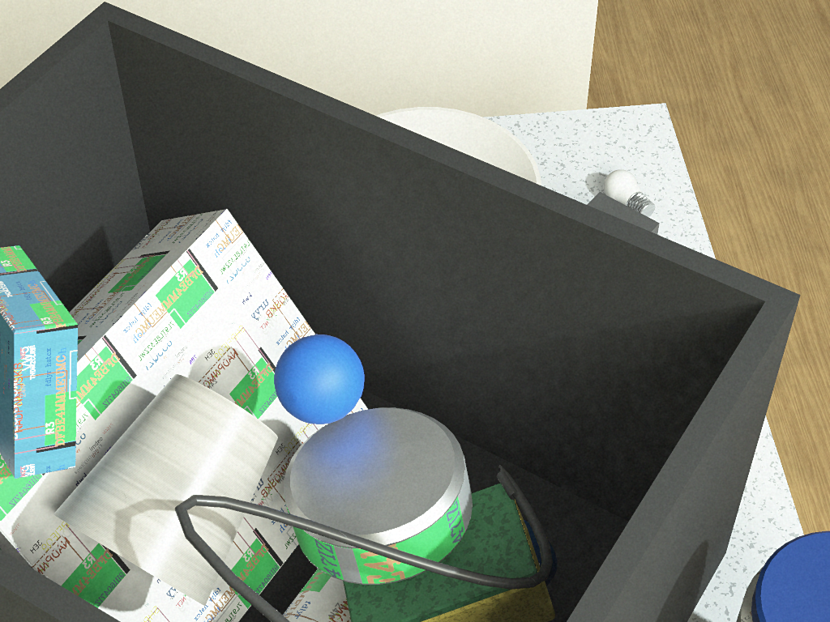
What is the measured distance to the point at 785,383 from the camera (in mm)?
1934

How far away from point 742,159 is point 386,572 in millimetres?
1630

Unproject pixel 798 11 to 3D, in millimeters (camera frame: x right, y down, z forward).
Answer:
(612, -478, 2418)

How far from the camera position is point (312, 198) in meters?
0.813

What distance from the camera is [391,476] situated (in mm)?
691

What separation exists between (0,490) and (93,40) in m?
0.252

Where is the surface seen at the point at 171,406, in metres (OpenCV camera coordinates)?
(-0.110, 0.043, 0.682)

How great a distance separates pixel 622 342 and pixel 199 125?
0.852 ft

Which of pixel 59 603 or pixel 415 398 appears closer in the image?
pixel 59 603

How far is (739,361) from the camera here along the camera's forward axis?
654 millimetres

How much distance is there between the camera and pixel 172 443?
67.1 centimetres

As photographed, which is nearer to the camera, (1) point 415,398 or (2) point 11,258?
(2) point 11,258

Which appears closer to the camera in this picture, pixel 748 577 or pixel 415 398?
pixel 748 577

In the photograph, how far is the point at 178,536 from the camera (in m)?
0.661

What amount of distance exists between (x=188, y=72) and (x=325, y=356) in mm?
192

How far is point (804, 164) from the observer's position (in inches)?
86.29

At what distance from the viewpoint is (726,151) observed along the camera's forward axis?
7.254 ft
